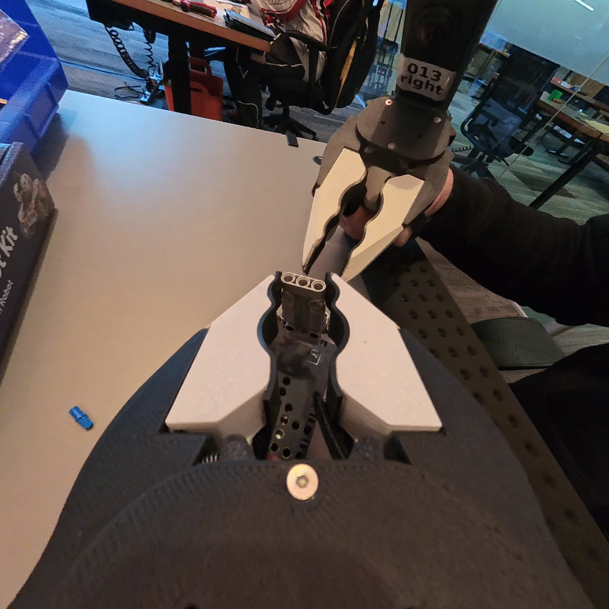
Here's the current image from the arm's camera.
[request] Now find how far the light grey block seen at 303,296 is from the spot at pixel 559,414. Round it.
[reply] 30cm
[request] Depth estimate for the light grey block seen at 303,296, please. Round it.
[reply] 13cm
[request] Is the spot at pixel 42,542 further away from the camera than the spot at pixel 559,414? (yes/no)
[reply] No
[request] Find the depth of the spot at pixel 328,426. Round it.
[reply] 16cm
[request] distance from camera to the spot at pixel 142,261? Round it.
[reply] 23cm
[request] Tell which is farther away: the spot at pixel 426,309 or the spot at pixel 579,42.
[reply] The spot at pixel 579,42
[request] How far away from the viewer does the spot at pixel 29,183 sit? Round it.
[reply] 20cm
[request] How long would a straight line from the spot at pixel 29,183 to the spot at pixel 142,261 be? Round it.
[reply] 9cm
